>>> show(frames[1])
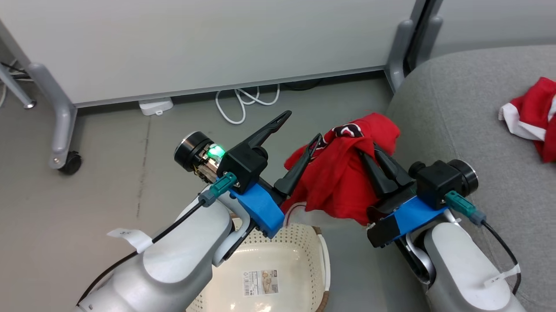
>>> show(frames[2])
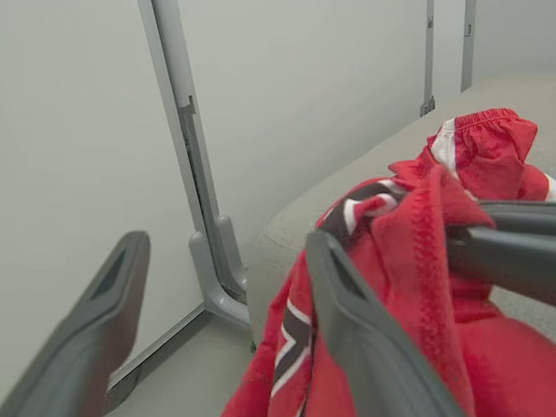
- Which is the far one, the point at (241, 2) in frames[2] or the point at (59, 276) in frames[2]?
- The point at (241, 2) in frames[2], by depth.
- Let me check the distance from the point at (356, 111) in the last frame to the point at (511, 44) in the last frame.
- It comes to 48.9 cm.
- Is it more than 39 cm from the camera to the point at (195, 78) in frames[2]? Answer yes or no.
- Yes
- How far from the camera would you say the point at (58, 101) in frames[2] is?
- The depth is 57.3 cm.
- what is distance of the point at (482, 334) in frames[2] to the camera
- 12.5 cm from the camera.
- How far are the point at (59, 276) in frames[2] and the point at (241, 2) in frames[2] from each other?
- Close to 60.9 cm.
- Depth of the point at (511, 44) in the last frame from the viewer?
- That's 123.8 cm.
